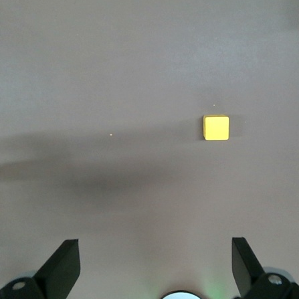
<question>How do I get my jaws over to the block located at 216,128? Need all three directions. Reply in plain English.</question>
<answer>In gripper coordinates, the offset from the fingertips to the block located at 216,128 is 106 mm right, 59 mm up and 388 mm forward.</answer>
